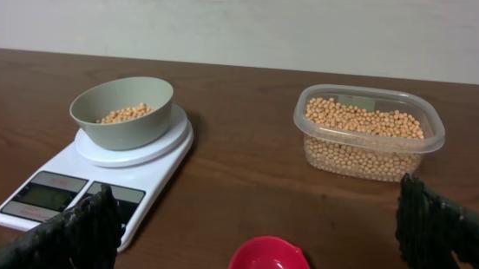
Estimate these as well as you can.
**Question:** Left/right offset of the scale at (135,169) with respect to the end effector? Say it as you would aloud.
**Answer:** one hundred thirty-five millimetres left

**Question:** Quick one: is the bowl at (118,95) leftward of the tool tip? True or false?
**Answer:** true

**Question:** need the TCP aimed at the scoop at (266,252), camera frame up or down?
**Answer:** down

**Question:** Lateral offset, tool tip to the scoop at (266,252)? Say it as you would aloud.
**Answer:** twelve millimetres right

